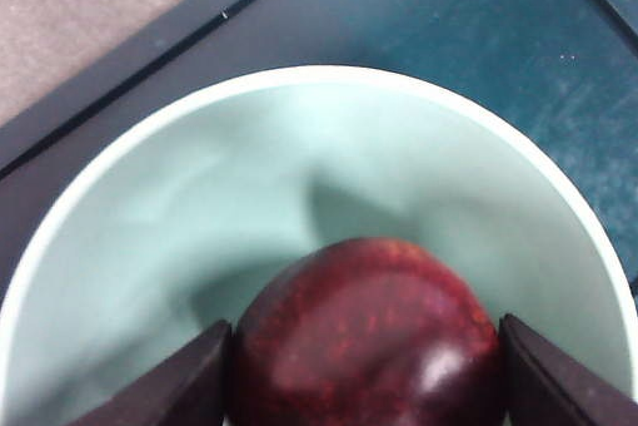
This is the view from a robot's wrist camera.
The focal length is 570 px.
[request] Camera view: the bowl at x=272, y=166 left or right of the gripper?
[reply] left
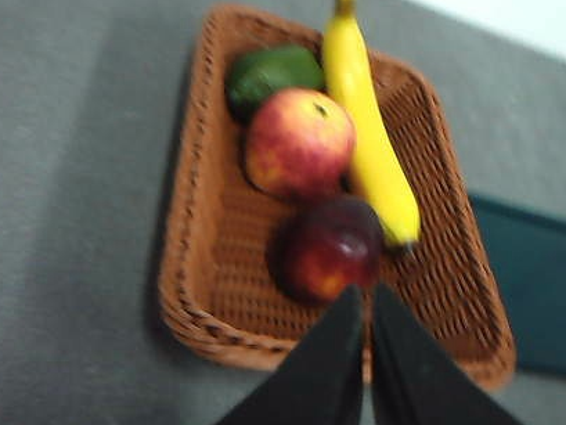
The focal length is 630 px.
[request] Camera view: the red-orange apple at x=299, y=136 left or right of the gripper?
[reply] left
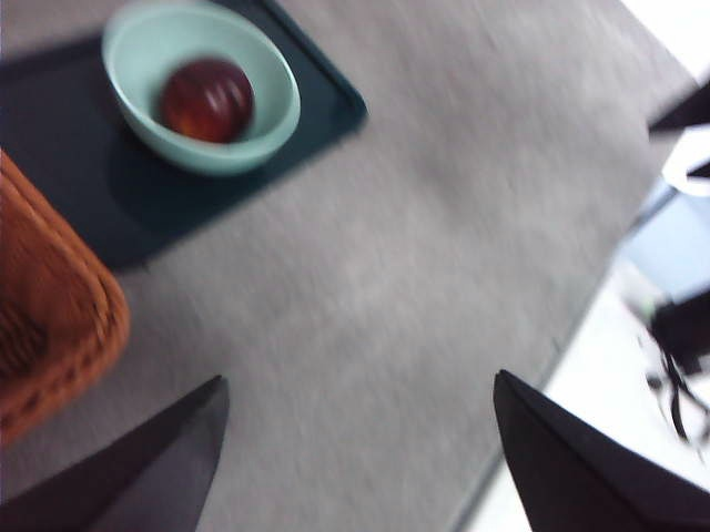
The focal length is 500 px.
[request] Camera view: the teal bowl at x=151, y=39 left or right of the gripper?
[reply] left
